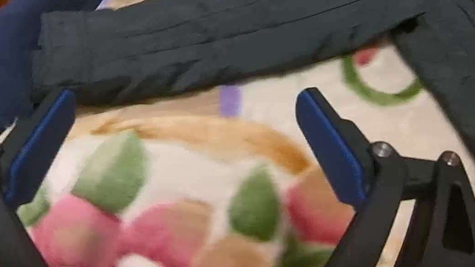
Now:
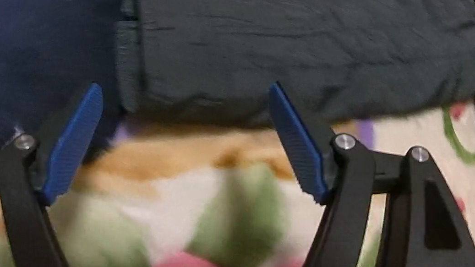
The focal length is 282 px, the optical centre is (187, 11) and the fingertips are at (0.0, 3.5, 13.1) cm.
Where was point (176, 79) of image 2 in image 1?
[61, 76]
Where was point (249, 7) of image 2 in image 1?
[124, 19]
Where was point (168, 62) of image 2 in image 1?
[57, 69]
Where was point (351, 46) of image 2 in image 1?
[208, 26]
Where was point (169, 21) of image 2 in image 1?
[60, 43]
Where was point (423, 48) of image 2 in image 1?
[300, 9]
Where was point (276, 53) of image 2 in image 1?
[136, 46]
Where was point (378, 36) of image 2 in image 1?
[243, 11]
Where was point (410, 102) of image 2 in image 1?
[279, 60]
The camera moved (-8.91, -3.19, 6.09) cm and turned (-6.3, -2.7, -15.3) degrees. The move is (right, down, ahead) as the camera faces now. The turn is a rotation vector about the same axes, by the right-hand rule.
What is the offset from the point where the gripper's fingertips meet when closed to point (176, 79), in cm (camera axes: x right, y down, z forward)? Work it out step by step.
In image 1: (61, 76)
Lens distortion: too large to triangulate
Depth by eye ≈ 14.1 cm
Right of the camera = (x - centre x) * depth / focal length = (176 - 187) * 14.1 / 282 = -0.5 cm
Down from the camera = (y - centre y) * depth / focal length = (79 - 11) * 14.1 / 282 = 3.4 cm
Offset = (right, down, depth) - fingertips = (-0.5, 3.4, 14.1) - (0.0, 3.5, 13.1) = (-0.5, -0.1, 1.0) cm
Between the fingers? maybe
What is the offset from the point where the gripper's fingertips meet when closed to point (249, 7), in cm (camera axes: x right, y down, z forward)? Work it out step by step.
In image 1: (124, 19)
Lens distortion: small
Without the rotation = (124, 19) rotated by (6.3, 2.7, 15.3) degrees = (142, -27)
Disparity in x = 142 - 249 = -107 px
Pixels from centre = 142 - 187 = -45 px
Depth = (focal length * move right - pixels from centre * move ahead) / disparity = (282 * (-8.91) - (-45) * 6.09) / (-107) = (-2512.62 - (-274.05)) / (-107) = -2238.57 / (-107) = 20.9 cm
Right of the camera = (x - centre x) * depth / focal length = (249 - 187) * 20.9 / 282 = 4.6 cm
Down from the camera = (y - centre y) * depth / focal length = (7 - 11) * 20.9 / 282 = -0.3 cm
Offset = (right, down, depth) - fingertips = (4.6, -0.3, 20.9) - (0.0, 3.5, 13.1) = (4.6, -3.8, 7.8) cm
Between the fingers? no
